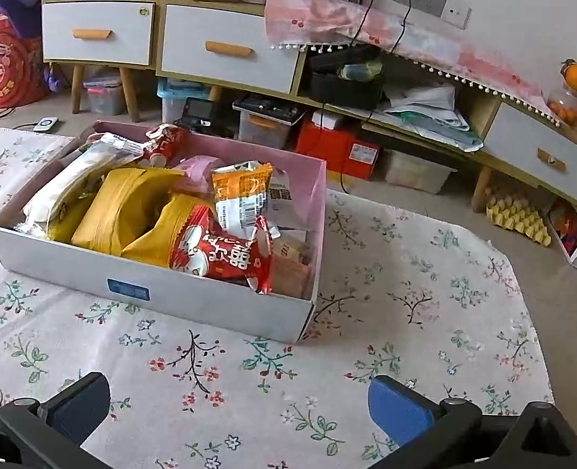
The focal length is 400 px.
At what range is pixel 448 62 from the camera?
926 mm

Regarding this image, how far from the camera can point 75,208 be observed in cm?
28.2

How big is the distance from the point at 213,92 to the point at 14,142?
0.732 m

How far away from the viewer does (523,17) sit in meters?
0.998

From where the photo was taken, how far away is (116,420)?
20.4 cm

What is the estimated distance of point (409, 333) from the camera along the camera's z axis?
31.8 centimetres

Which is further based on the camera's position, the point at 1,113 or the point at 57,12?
the point at 1,113

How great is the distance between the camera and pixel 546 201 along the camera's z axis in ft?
4.382

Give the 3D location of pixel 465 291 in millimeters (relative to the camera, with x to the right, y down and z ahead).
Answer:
(185, 54, 382)

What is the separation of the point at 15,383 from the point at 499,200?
138.4 cm

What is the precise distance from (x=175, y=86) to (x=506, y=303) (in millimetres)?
1036

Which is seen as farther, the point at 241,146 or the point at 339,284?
the point at 241,146

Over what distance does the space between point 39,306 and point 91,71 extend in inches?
44.04

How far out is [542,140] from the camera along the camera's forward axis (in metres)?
0.981

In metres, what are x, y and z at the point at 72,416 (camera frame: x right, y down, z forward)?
(-0.056, 0.047, 0.085)

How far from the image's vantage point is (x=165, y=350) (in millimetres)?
250

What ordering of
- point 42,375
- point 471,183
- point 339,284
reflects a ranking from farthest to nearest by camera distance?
point 471,183 → point 339,284 → point 42,375

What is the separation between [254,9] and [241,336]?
90.4cm

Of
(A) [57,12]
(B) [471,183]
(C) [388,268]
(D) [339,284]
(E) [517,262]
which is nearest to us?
(D) [339,284]

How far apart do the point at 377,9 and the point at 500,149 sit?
1.700 ft

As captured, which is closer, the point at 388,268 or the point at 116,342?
the point at 116,342

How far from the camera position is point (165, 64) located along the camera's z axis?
999mm

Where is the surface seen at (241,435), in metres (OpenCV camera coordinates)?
(-0.027, 0.122, 0.219)
